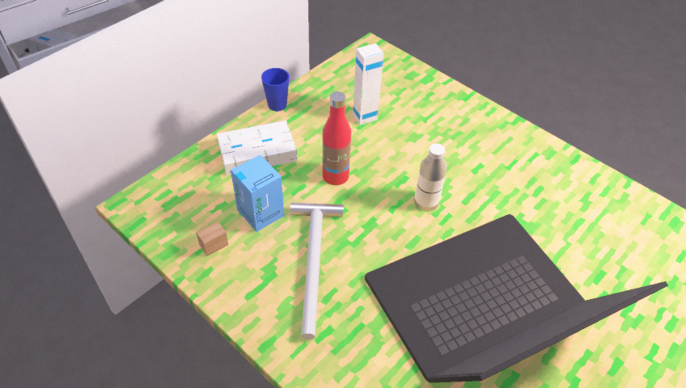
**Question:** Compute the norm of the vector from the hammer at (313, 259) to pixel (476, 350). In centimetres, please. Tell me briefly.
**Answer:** Around 34.8 cm, point to point.

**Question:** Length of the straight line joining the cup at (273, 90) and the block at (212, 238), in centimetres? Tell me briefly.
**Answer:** I get 42.3 cm.

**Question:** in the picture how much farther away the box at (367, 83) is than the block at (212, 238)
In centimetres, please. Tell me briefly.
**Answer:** Estimated 19.1 cm.

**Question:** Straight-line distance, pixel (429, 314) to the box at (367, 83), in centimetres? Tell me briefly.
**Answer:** My estimate is 54.6 cm.

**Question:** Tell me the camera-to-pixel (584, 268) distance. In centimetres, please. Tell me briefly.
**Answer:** I'd say 122.6 cm.

